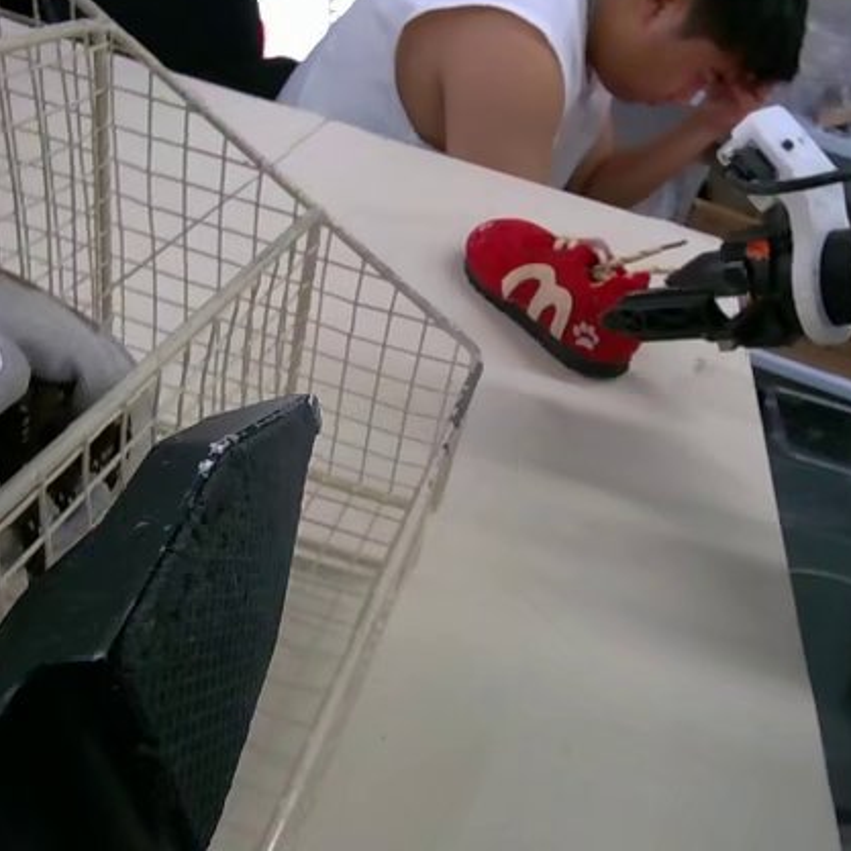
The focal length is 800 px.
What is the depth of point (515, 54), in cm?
78.5
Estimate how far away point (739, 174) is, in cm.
38.4
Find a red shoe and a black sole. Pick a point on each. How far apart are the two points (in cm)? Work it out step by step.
Red shoe: at (556, 284), depth ≈ 49.4 cm
Black sole: at (592, 370), depth ≈ 49.5 cm
Offset in the image plane ≈ 5.8 cm
Depth offset = 49.5 - 49.4 = 0.1 cm
Distance = √(offset in the image plane² + depth offset²) = √(5.8² + 0.1²) = 5.8 cm
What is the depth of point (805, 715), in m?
0.33
